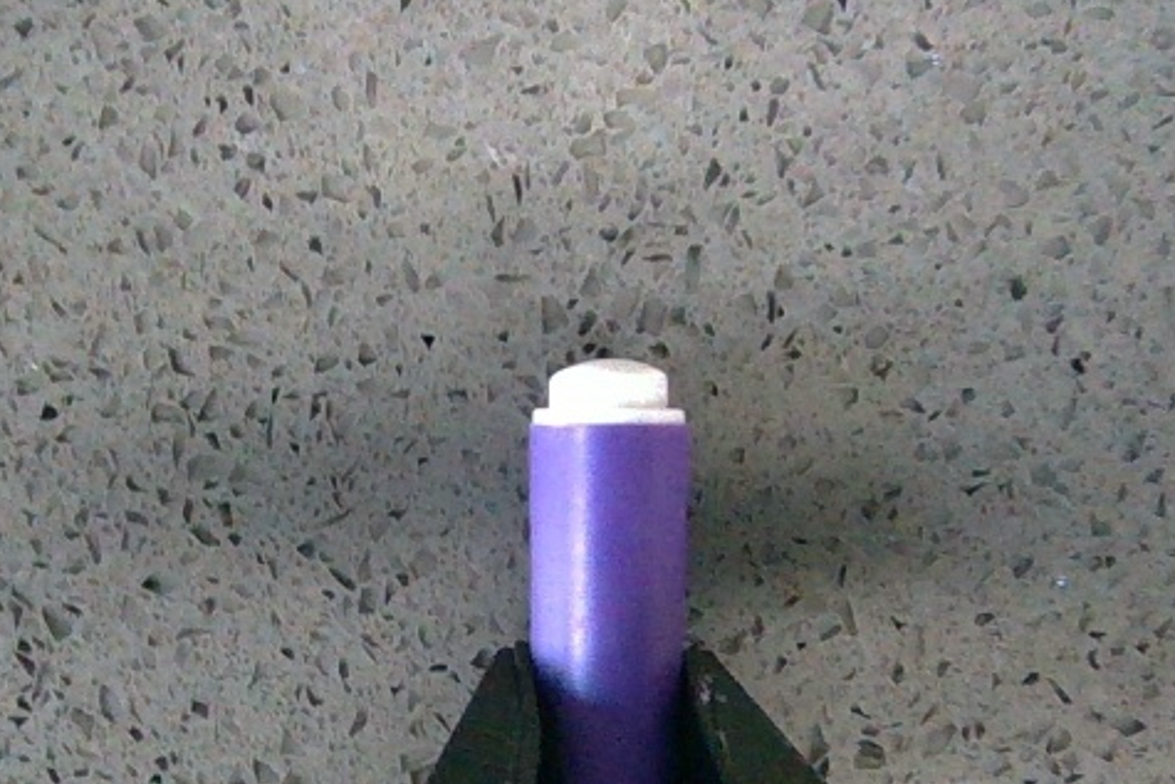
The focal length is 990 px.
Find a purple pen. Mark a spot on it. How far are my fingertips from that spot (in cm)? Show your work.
Where the fingertips would meet: at (593, 690), depth ≈ 10.2 cm
Purple pen: at (609, 443), depth ≈ 8.8 cm
Forward = object depth - fingertip depth = 8.8 - 10.2 = -1.4 cm
Right of the fingertips ≈ 0.0 cm
Down from the fingertips ≈ -2.5 cm
Total distance = √(forward² + right² + down²) = √((-1.4)² + 0.0² + (-2.5)²) = 2.9 cm
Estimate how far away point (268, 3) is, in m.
0.104
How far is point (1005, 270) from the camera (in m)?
0.107
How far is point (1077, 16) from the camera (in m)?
0.105
